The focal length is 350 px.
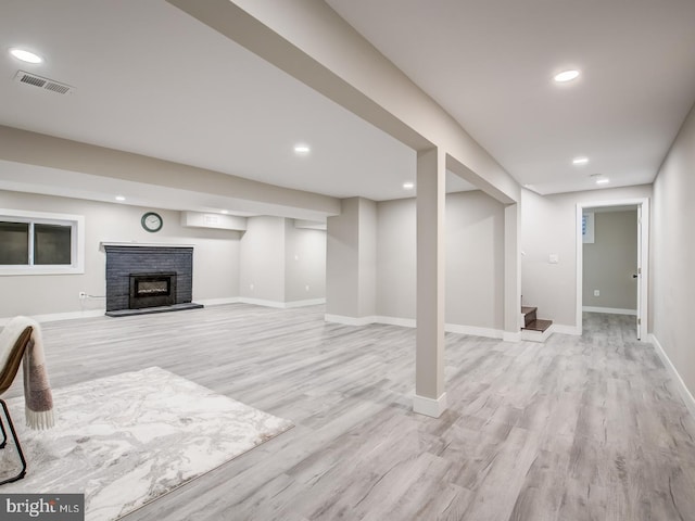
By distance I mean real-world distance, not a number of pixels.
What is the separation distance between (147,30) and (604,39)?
8.00ft

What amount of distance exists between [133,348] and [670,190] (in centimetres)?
667

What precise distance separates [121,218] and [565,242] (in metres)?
8.68

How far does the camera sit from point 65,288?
268 inches

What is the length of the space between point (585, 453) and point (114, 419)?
129 inches

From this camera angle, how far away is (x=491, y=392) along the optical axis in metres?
3.25

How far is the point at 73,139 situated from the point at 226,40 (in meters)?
2.59

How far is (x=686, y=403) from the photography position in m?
2.89

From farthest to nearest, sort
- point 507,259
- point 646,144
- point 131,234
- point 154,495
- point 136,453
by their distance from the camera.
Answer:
point 131,234, point 507,259, point 646,144, point 136,453, point 154,495

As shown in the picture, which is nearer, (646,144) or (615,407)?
(615,407)

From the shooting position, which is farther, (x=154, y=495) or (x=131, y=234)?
(x=131, y=234)

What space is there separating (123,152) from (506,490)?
4.52 meters

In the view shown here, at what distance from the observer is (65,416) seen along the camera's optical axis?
2660mm

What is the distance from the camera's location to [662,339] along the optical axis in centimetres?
420

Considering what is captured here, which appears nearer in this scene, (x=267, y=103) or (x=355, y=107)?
(x=355, y=107)

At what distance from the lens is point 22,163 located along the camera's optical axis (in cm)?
326

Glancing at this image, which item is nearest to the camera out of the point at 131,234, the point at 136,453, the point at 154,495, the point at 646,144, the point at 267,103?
the point at 154,495

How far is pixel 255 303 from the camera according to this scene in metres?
9.38

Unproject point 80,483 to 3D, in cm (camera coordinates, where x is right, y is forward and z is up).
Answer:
(-143, 188, -120)

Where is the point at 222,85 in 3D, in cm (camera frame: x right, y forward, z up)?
(-86, 240, 120)

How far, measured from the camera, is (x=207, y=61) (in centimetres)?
211

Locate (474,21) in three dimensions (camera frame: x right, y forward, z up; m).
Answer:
(0.64, 1.76, 1.20)

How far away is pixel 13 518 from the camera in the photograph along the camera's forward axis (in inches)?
66.1
